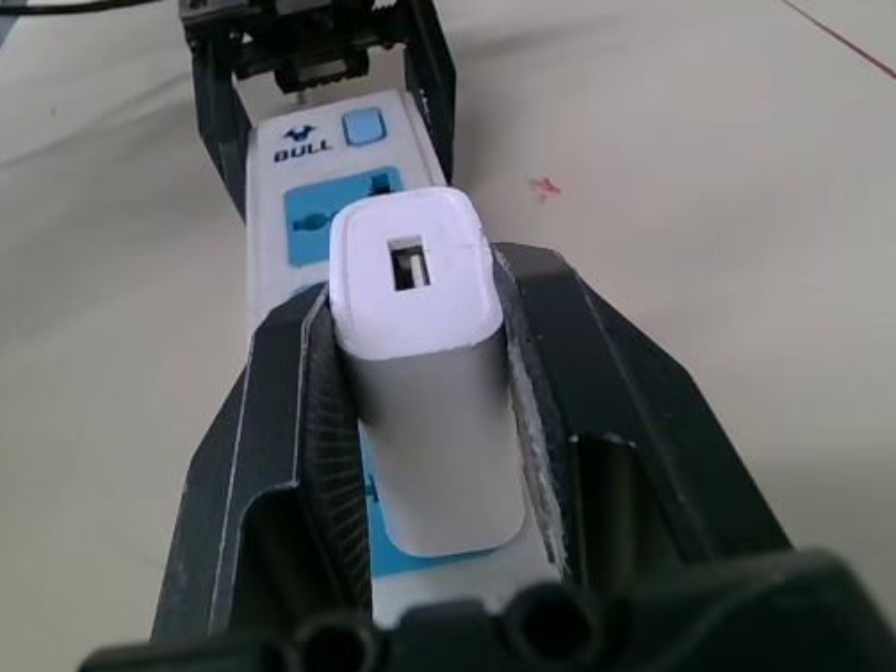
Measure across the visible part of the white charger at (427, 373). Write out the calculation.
Real size ≈ 5.6 cm
Opposite edges: (395, 193), (460, 552)
Size in the image = √((460 − 395)² + (552 − 193)²) = 365 px
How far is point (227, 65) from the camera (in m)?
0.23
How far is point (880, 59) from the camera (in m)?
0.24
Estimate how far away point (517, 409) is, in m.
0.09
